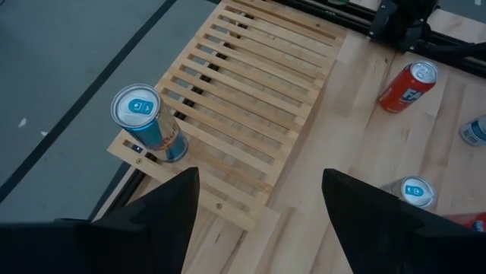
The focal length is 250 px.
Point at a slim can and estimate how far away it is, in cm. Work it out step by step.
Location: (140, 114)
Endpoints: (137, 139), (165, 107)
Span in pixels = sqrt((165 - 137)^2 + (139 - 107)^2) = 43 px
Actual span: about 4.7 cm
Depth = focal length * actual span / span in pixels = 250 * 4.7 / 43 = 27.3 cm
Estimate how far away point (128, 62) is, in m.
1.65
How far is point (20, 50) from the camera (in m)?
1.71
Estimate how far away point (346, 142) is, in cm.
55.7
